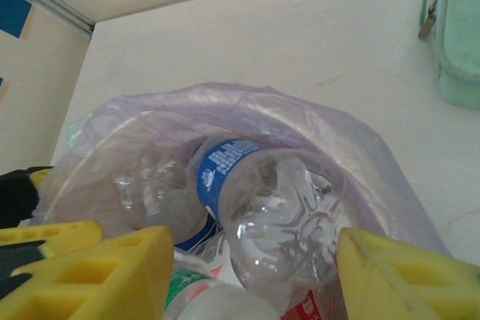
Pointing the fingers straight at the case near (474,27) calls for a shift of 0.24m to the right and 0.02m up.
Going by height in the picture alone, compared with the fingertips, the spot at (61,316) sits lower.
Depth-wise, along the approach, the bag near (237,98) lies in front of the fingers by 0.10m.
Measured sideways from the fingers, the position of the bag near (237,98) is 0.01m to the left.
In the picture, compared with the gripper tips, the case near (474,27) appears higher.
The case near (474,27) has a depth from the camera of 0.33m.
